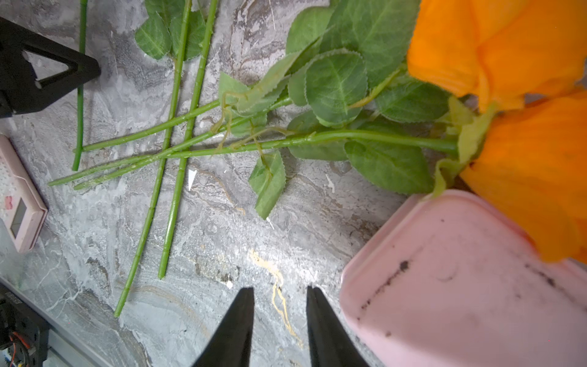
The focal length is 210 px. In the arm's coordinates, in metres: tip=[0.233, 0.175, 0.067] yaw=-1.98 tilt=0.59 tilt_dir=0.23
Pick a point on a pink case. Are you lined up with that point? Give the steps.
Pink case: at (451, 293)
Going straight down, the gripper lands at: (313, 254)
Gap right in the picture ≈ 0.072 m
Gap up in the picture ≈ 0.002 m
Picture right, in the arm's axes = (cos(yaw), sin(yaw)) = (cos(-1.98), sin(-1.98)) = (-0.398, -0.917)
Picture up, in the arm's axes = (-sin(yaw), cos(yaw)) = (0.917, -0.398)
Move = gap right × picture right + gap up × picture up = 0.072 × (-0.398, -0.917) + 0.002 × (0.917, -0.398) = (-0.027, -0.067) m
Goal = tip + move = (0.233, 0.175) + (-0.027, -0.067) = (0.206, 0.108) m
Distance to move = √((-0.027)² + (-0.067)²) = 0.072 m
Lined up (within 0.02 m)? 0.072 ≥ 0.02, so no
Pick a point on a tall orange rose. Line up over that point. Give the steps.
Tall orange rose: at (498, 50)
Going straight down, the gripper lands at: (313, 254)
Gap right in the picture ≈ 0.075 m
Gap up in the picture ≈ 0.090 m
Picture right, in the arm's axes = (cos(yaw), sin(yaw)) = (cos(-1.98), sin(-1.98)) = (-0.398, -0.917)
Picture up, in the arm's axes = (-sin(yaw), cos(yaw)) = (0.917, -0.398)
Move = gap right × picture right + gap up × picture up = 0.075 × (-0.398, -0.917) + 0.090 × (0.917, -0.398) = (0.053, -0.105) m
Goal = tip + move = (0.233, 0.175) + (0.053, -0.105) = (0.286, 0.070) m
Distance to move = √(0.053² + (-0.105)²) = 0.118 m
Lined up before moving (within 0.02 m)? 0.118 ≥ 0.02, so no
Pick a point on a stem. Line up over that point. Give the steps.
Stem: at (172, 220)
Going straight down, the gripper lands at: (313, 254)
Gap right in the picture ≈ -0.133 m
Gap up in the picture ≈ 0.014 m
Picture right, in the arm's axes = (cos(yaw), sin(yaw)) = (cos(-1.98), sin(-1.98)) = (-0.398, -0.917)
Picture up, in the arm's axes = (-sin(yaw), cos(yaw)) = (0.917, -0.398)
Move = gap right × picture right + gap up × picture up = -0.133 × (-0.398, -0.917) + 0.014 × (0.917, -0.398) = (0.066, 0.116) m
Goal = tip + move = (0.233, 0.175) + (0.066, 0.116) = (0.299, 0.291) m
Distance to move = √(0.066² + 0.116²) = 0.133 m
Lined up before moving (within 0.02 m)? 0.133 ≥ 0.02, so no
